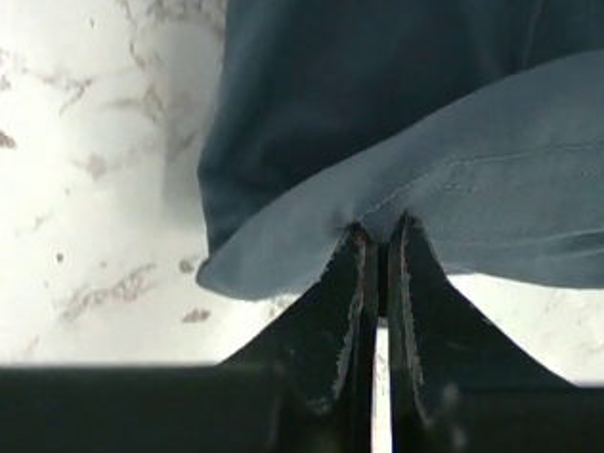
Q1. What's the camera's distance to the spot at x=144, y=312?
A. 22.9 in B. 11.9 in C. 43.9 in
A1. B

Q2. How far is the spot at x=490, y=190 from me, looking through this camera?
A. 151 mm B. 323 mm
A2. A

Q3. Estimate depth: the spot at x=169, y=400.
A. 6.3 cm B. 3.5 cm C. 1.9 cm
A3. B

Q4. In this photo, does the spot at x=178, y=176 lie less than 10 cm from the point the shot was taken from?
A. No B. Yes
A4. A

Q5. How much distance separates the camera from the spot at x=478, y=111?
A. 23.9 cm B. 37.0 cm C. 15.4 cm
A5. C

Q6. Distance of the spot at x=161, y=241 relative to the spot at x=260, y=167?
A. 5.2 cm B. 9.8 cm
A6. A

